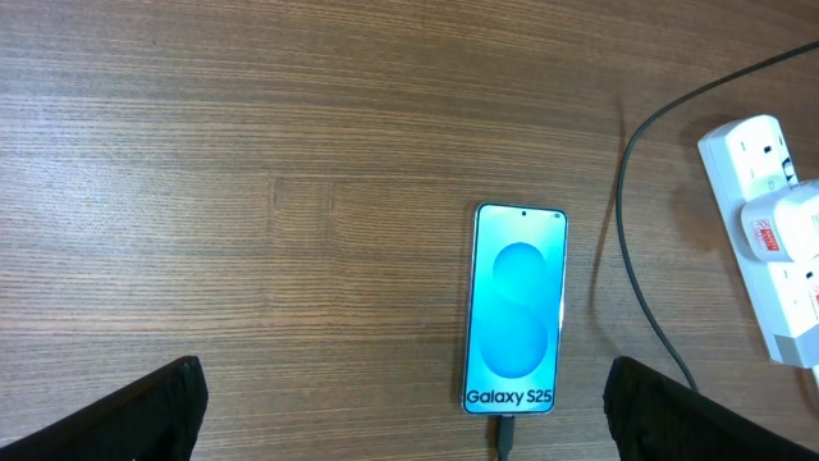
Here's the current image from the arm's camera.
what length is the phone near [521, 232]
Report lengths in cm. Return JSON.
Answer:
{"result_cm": 14.6}
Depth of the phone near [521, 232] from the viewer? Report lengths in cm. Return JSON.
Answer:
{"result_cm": 29.1}
